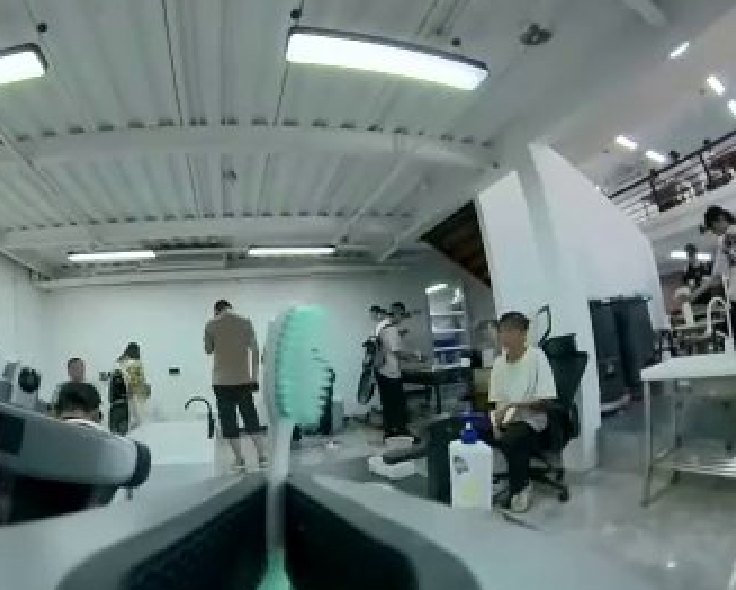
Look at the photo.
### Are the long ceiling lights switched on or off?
They are switched on.

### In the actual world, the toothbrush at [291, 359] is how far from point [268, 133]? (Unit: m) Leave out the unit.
2.69

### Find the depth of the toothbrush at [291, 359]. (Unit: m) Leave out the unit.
0.10

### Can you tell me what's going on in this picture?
A gripper holds up a teal-bristled toothbrush in a bright white workshop-like room, where several people are standing or sitting in the background.

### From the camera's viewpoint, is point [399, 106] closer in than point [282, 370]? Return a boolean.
False

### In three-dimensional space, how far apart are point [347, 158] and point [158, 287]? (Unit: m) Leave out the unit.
3.12

